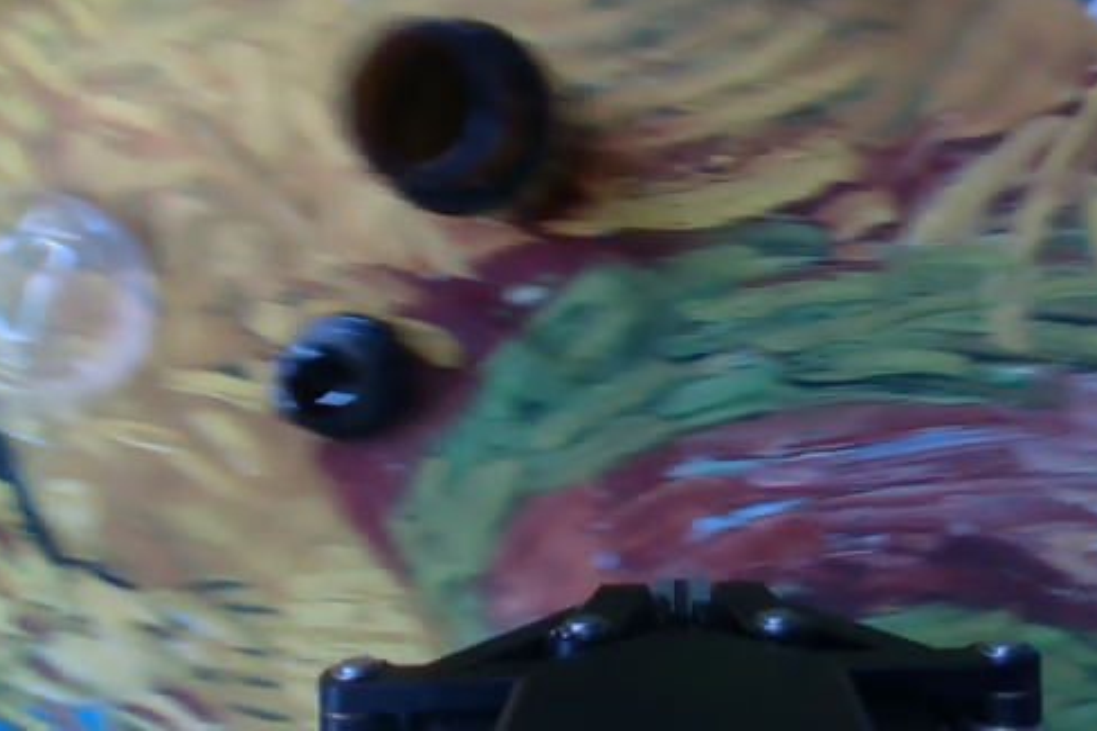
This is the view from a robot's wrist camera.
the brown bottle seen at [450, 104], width 2.2 inches
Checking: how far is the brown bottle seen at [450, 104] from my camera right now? 10.4 inches
